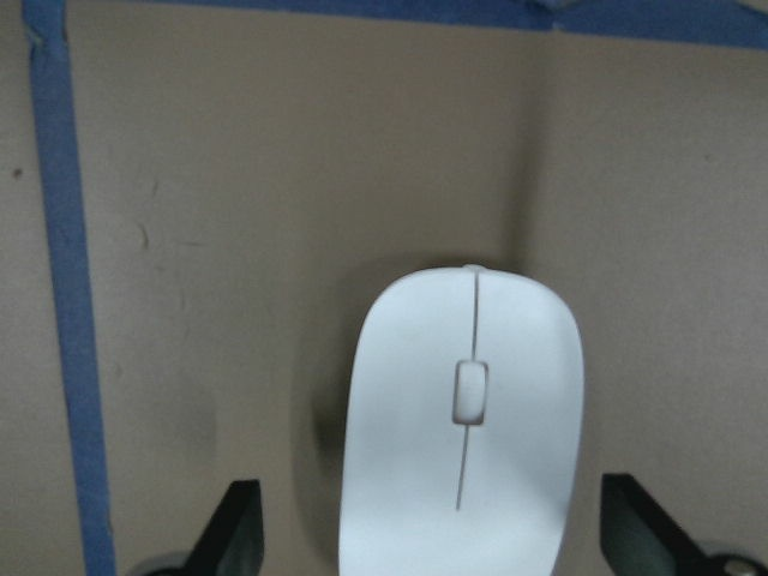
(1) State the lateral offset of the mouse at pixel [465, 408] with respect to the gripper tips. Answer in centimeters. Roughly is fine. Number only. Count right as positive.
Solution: 1
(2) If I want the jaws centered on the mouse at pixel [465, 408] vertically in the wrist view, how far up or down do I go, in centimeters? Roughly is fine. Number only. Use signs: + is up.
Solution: 3
